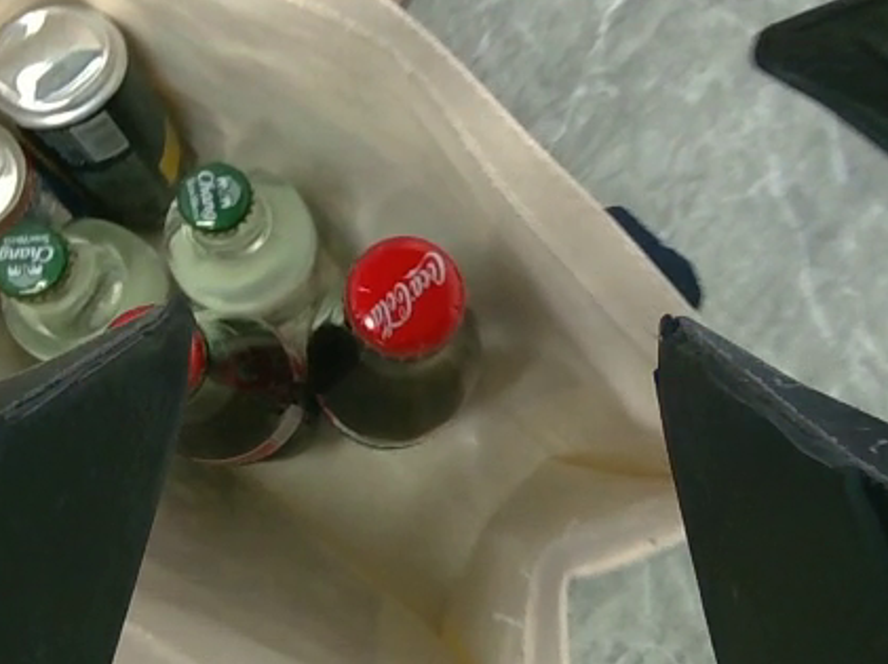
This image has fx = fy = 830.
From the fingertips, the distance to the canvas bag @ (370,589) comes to 29.9cm.
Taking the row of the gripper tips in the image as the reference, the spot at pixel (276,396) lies below it.
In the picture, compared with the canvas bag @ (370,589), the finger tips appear higher.
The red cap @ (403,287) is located 3.3cm from the end effector's fingertips.
